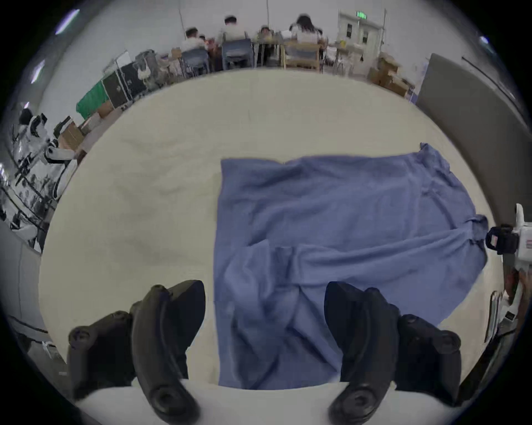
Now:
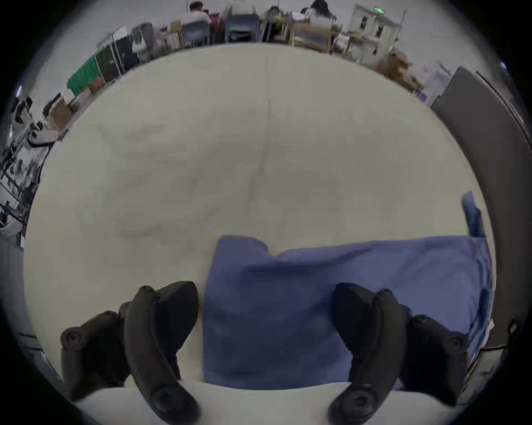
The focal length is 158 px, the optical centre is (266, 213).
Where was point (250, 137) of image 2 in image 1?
[243, 149]
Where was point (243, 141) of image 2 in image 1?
[240, 151]
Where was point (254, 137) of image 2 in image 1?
[245, 149]
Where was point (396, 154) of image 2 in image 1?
[334, 147]
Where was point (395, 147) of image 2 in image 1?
[334, 143]
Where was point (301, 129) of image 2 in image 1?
[269, 143]
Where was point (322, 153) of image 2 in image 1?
[279, 153]
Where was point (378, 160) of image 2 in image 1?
[316, 152]
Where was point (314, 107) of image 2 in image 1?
[279, 130]
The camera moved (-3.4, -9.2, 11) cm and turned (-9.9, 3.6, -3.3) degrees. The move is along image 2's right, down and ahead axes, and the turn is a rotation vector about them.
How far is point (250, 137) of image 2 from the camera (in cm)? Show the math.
Same point in image 1: (243, 149)
Lens distortion: too large to triangulate
Estimated depth: about 12.5 cm
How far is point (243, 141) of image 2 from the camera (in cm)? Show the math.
Same point in image 1: (240, 151)
Lens distortion: too large to triangulate
Estimated depth: about 12.4 cm
